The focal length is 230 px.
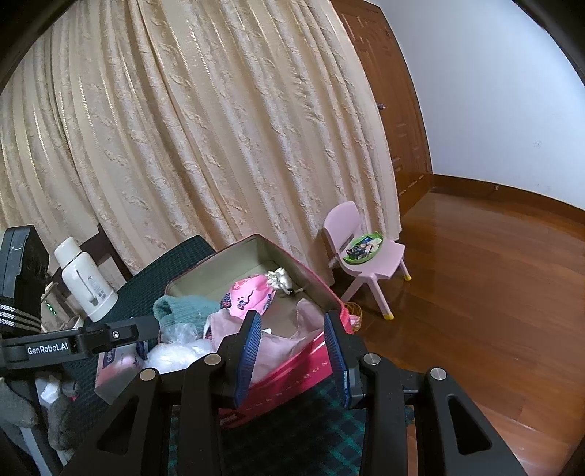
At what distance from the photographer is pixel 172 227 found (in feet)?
2.44

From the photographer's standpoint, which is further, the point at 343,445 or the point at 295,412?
the point at 295,412

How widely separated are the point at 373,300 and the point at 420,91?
6.493ft

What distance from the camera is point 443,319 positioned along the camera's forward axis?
0.90 meters

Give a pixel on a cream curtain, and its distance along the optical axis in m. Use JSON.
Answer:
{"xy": [219, 146], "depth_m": 0.724}

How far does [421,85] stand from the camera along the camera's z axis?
1.40 meters

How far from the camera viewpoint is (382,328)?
1.01 meters

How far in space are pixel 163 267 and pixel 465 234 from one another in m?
1.79

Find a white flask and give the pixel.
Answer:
[85,282]

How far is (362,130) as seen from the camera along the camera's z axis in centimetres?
106.9

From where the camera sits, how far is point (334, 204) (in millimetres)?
1109

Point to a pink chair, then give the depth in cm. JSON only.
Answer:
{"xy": [388, 257], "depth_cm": 100.1}

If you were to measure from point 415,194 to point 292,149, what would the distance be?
1.45 meters

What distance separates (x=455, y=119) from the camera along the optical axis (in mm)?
1363

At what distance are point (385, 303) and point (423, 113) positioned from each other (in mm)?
1898

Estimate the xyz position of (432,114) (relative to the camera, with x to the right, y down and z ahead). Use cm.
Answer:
(132.0, -135.5, 151.8)

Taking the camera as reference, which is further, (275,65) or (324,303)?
(275,65)

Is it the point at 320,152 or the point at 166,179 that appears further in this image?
the point at 320,152

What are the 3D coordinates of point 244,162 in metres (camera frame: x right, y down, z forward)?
(-0.182, -0.350, 0.769)

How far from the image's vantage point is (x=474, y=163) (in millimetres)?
1463
